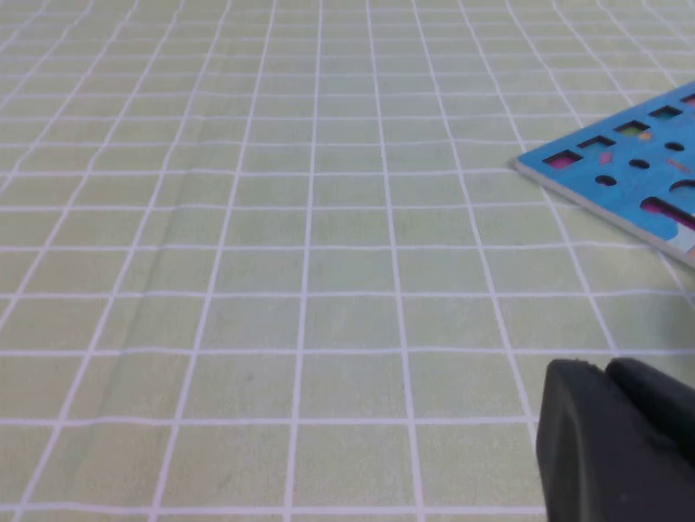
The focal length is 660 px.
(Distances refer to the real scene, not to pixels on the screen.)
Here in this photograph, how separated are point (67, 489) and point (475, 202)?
0.268m

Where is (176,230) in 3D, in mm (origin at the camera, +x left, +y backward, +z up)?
(100, -384, 22)

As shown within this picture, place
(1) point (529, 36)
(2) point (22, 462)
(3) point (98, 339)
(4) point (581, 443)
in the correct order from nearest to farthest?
(4) point (581, 443) → (2) point (22, 462) → (3) point (98, 339) → (1) point (529, 36)

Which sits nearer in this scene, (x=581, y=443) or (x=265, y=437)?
(x=581, y=443)

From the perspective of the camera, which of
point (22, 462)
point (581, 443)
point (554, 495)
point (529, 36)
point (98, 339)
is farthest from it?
point (529, 36)

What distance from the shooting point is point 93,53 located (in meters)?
0.598

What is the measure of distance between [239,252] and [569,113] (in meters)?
0.281

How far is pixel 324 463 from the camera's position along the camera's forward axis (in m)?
0.258

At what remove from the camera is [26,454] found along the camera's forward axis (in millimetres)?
263

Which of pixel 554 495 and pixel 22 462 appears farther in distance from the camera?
pixel 22 462

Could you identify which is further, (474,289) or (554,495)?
(474,289)

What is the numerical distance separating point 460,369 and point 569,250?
0.368 ft

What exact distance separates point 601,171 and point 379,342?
20.6cm

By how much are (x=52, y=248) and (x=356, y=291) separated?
0.173m

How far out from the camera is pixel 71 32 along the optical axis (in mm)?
642

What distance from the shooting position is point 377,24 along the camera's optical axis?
658 millimetres

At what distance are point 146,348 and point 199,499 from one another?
0.287ft

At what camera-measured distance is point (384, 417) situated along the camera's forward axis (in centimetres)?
27.6

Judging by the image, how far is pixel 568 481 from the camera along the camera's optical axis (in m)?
0.102

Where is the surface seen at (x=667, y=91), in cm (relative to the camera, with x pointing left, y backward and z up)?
(-25.0, -52.3, 13.8)

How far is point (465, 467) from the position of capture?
0.257m

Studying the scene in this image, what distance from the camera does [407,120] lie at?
493mm

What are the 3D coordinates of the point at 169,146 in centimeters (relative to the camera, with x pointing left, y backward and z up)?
(12.5, -46.3, 8.5)
